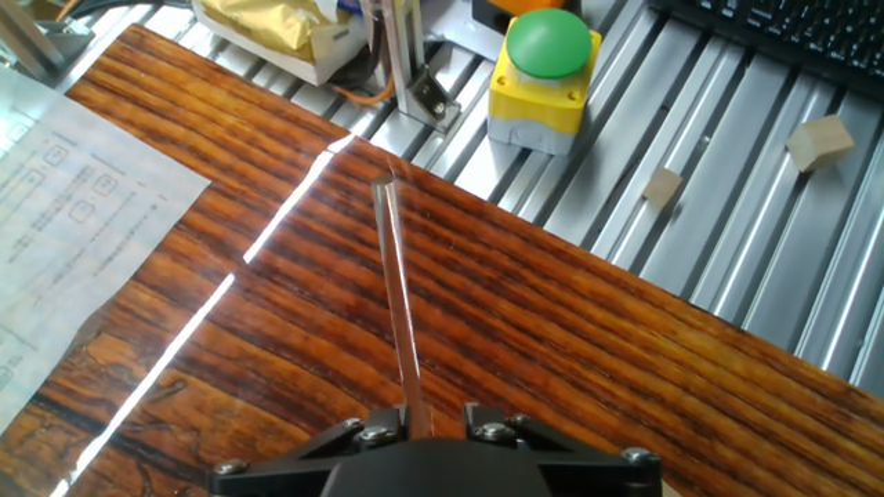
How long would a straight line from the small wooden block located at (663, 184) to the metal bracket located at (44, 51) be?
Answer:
~51.2 cm.
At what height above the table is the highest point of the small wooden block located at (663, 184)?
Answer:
~1.9 cm.
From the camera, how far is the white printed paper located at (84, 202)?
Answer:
~48.4 cm.
